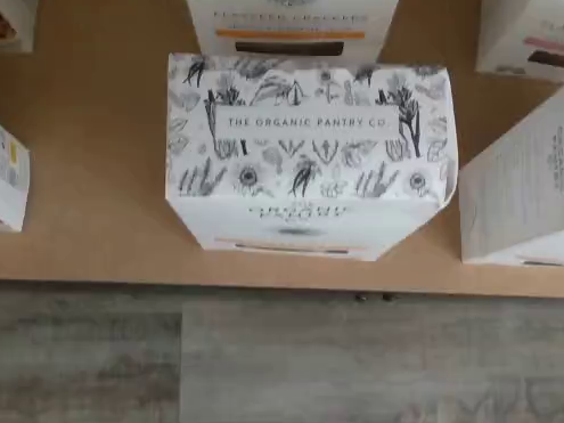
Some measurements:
nearer item, the spot at [468, 188] vs the spot at [369, 129] ... spot at [369, 129]
the spot at [24, 58] distance to camera (mm) ... 489
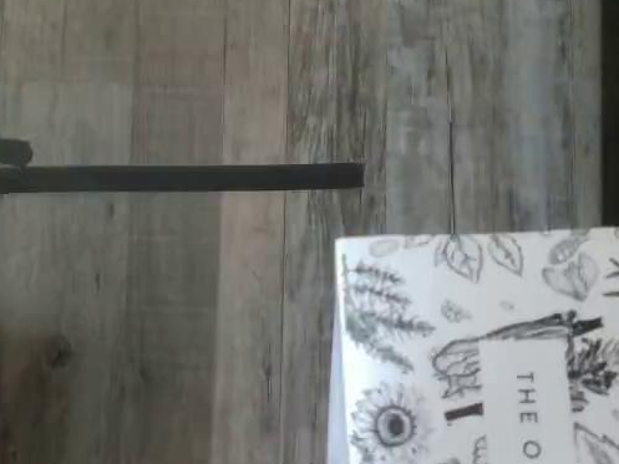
the spot at [263, 453] distance to camera (mm) ... 512
